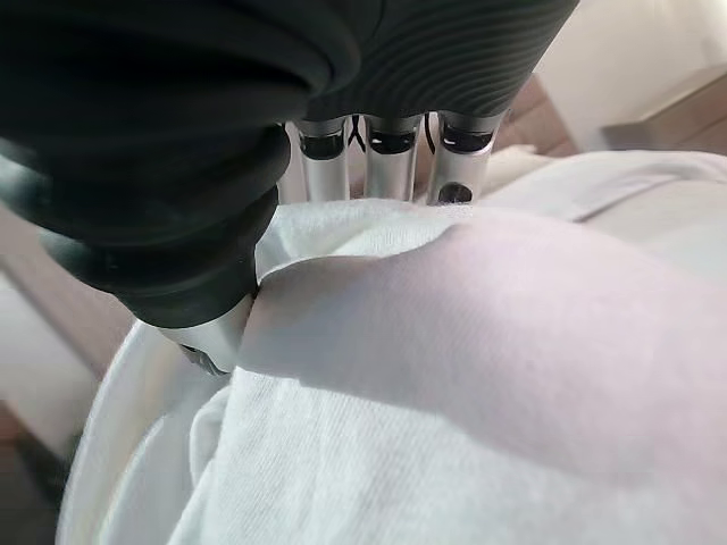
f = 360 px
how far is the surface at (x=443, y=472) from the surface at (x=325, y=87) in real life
8.6 centimeters
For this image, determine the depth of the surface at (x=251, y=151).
6.6 centimeters
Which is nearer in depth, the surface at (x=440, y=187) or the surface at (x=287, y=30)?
The surface at (x=287, y=30)
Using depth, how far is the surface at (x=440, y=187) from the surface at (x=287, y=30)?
10.4 centimeters
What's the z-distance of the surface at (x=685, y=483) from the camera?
7.3 centimeters
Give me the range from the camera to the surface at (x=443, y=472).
7.8 centimeters
